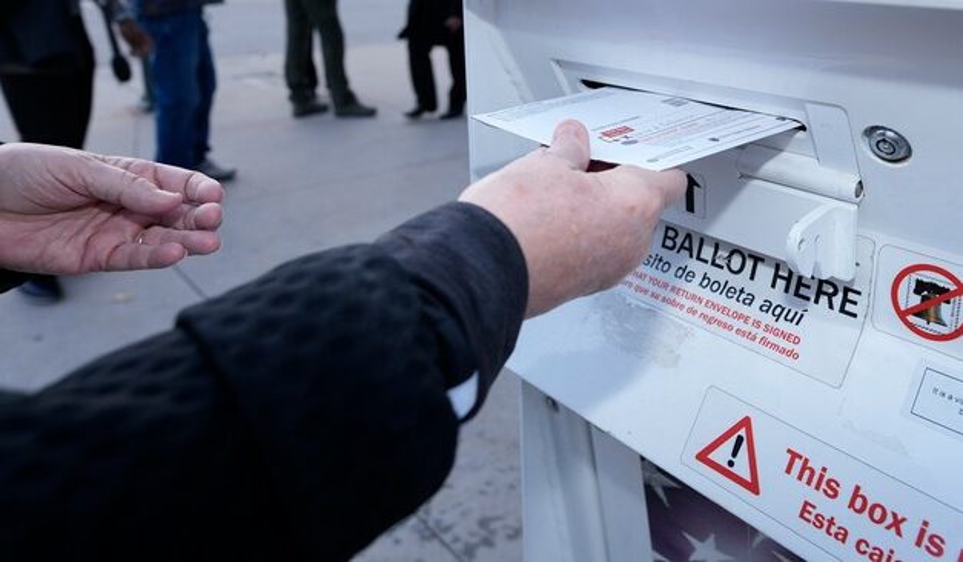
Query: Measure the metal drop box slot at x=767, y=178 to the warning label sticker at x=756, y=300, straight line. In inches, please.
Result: 3.5 in.
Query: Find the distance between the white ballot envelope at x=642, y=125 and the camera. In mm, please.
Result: 784 mm.
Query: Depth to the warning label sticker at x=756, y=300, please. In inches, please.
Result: 33.1 in.
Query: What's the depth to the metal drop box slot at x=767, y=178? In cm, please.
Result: 80.1 cm.
